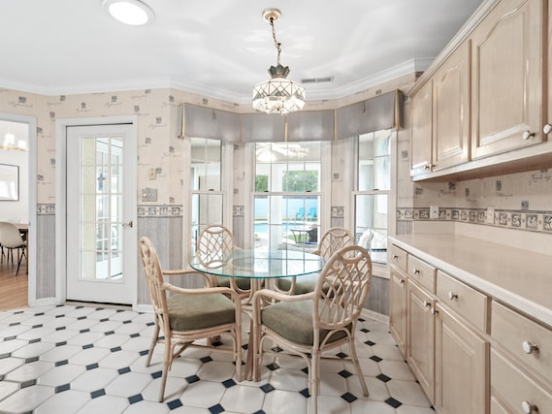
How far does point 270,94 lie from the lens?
1.97m

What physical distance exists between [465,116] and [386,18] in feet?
3.07

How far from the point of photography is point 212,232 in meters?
3.22

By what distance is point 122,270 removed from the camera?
343 centimetres

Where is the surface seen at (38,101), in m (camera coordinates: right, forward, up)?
(-2.71, 3.38, 1.20)

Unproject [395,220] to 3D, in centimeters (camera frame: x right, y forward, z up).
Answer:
(115, 300, -13)

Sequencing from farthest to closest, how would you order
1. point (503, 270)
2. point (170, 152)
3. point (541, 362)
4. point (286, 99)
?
point (170, 152) > point (286, 99) > point (503, 270) > point (541, 362)

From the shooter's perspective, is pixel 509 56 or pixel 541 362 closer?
pixel 541 362

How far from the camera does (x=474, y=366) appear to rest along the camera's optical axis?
1.25m

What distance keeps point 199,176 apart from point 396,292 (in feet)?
7.94

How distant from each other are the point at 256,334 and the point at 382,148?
7.41 ft

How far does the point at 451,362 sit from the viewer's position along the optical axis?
4.81ft

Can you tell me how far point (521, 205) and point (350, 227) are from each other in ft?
5.39

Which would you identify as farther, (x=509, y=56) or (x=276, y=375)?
(x=276, y=375)

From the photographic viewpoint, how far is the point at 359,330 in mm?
2895

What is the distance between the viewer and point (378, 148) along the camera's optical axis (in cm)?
327

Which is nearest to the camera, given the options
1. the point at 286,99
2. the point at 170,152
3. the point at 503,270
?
the point at 503,270

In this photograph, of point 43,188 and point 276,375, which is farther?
point 43,188

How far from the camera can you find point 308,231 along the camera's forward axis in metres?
3.65

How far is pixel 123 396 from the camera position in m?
1.85

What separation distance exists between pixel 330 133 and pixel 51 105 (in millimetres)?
3199

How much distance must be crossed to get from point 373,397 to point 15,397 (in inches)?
86.9

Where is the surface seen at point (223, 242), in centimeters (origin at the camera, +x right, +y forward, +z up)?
(-57, 327, -39)
